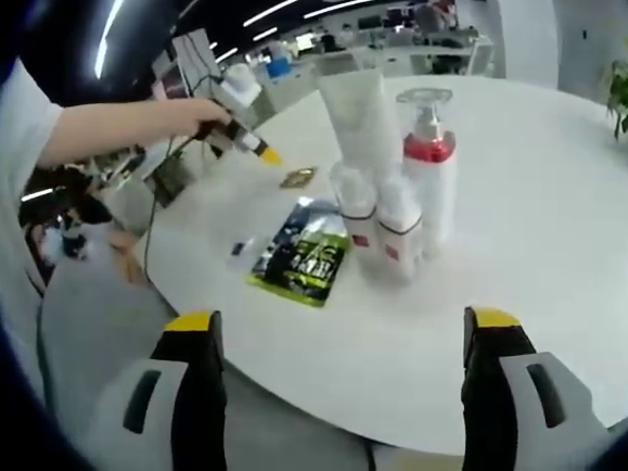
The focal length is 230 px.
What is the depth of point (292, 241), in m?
0.30
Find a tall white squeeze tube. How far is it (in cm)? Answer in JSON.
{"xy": [362, 118], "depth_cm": 18.1}
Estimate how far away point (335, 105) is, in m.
0.18
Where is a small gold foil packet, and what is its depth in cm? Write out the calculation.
Pixel: (298, 177)
Opposite edges: (281, 183), (315, 174)
Apparent size = sqrt((315 - 281)^2 + (183 - 174)^2) = 35 px
Actual size ≈ 6.9 cm
Distance = focal length * actual size / apparent size = 230 * 6.9 / 35 = 45.3 cm
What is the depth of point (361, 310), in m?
0.21
